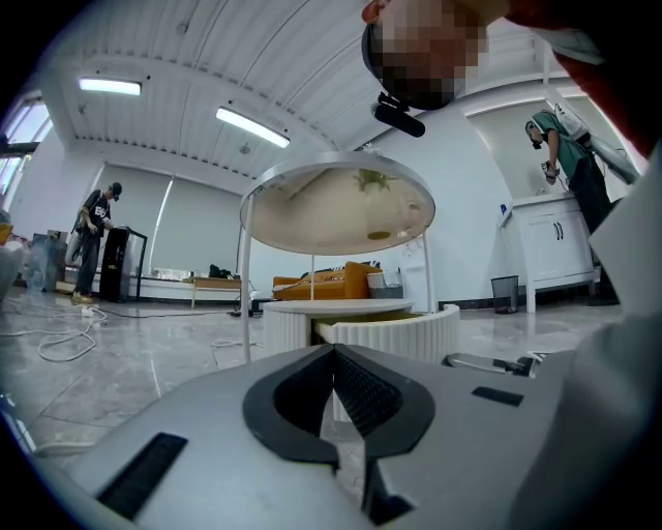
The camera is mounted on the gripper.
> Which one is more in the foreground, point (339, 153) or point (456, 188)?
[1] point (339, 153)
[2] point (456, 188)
1
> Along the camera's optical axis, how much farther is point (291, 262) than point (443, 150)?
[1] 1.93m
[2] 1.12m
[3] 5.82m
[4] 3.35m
1
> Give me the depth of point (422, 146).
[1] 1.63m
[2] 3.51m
1
